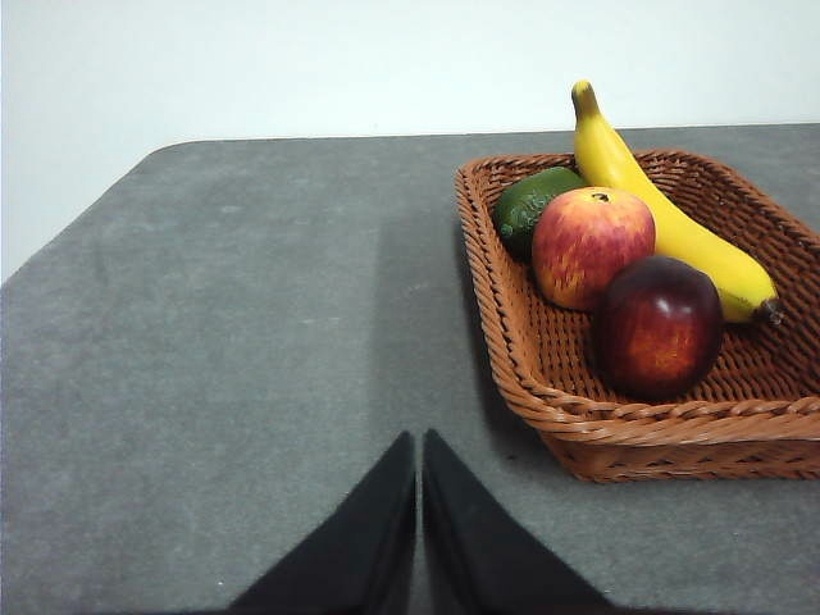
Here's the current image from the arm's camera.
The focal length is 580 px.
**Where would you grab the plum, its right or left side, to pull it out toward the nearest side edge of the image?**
right

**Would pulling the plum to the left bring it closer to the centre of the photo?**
yes

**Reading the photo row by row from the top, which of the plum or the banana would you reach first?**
the banana

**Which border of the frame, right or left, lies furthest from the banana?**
left

